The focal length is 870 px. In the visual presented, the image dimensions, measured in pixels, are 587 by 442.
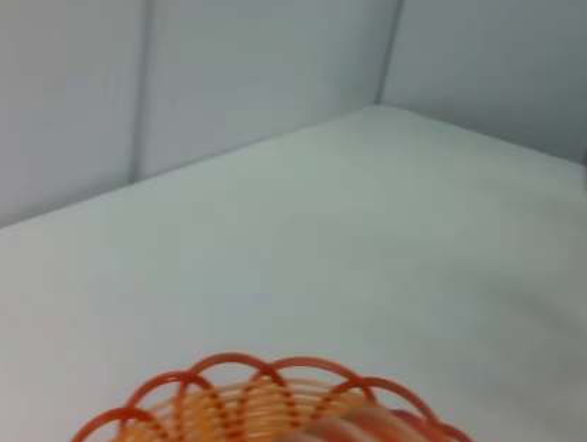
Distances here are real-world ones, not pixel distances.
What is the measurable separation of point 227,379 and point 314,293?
11.2cm

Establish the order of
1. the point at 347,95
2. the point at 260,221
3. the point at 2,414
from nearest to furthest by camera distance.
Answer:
the point at 2,414, the point at 260,221, the point at 347,95

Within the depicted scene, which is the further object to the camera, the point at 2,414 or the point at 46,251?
the point at 46,251

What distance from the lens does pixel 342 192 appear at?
0.671 m

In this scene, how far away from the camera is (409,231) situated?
2.046 ft

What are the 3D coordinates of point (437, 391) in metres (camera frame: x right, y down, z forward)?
(0.071, 0.084, 0.441)

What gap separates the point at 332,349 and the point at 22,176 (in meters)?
0.213

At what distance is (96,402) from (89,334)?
5.4cm

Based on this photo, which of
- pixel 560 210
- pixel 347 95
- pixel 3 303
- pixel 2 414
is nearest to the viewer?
pixel 2 414

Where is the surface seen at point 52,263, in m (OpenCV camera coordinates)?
(-0.135, 0.024, 0.484)

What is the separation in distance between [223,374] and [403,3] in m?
0.598

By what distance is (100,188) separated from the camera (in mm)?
585

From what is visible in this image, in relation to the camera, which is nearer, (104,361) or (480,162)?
(104,361)

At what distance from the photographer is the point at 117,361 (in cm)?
41.2

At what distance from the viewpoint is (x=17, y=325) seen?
42.3cm

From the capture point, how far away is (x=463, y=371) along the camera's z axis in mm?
464

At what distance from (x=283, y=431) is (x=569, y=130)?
0.622 metres

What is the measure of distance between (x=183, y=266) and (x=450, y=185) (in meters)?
0.301

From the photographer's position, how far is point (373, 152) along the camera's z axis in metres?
0.776

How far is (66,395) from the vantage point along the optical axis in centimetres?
38.2

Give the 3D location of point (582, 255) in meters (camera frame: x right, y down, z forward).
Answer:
(0.208, 0.024, 0.643)

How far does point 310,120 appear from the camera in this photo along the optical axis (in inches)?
31.93

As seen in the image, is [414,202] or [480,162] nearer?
[414,202]
